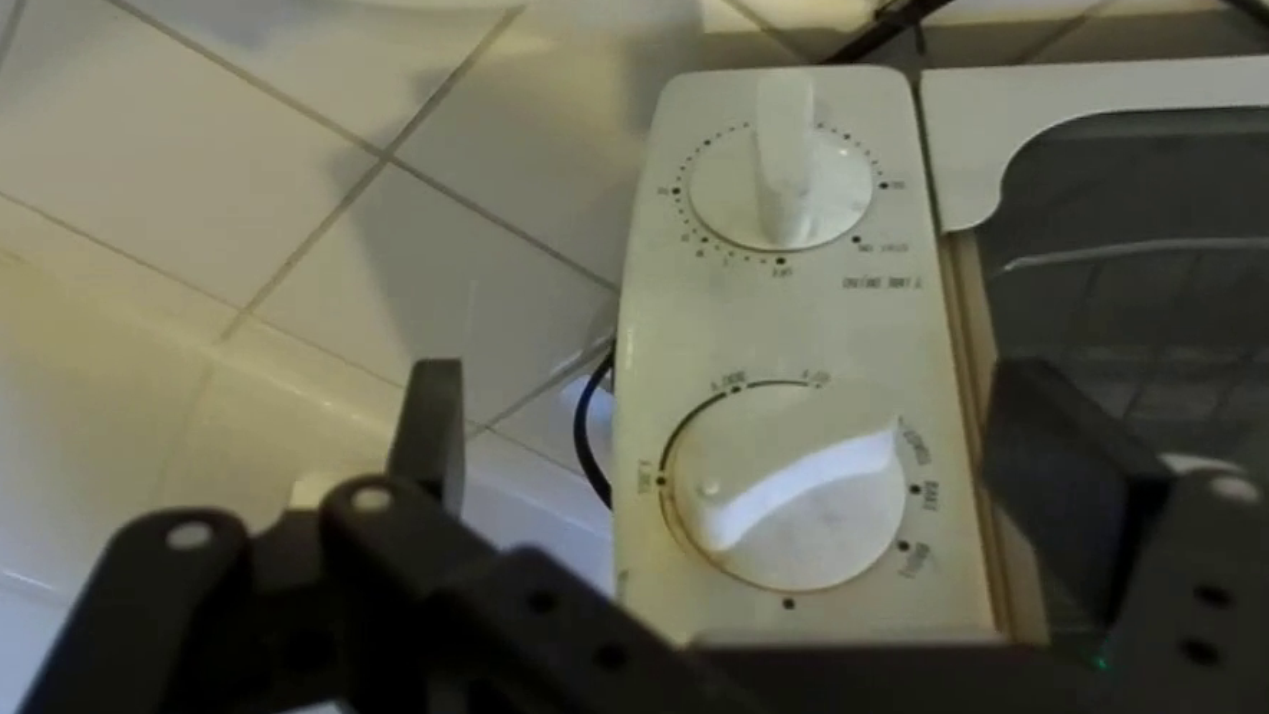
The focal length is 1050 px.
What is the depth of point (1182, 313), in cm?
23.2
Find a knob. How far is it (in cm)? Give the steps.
Position in the image: (784, 466)
Edge pixels: (669, 496), (903, 478)
Size in the image = √((903 − 669)² + (496 − 478)²) = 235 px
Physical size ≈ 4.1 cm
Distance = focal length × physical size / size in the image = 1050 × 4.1 / 235 = 18.3 cm
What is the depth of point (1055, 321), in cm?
23.0
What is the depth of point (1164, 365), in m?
0.233
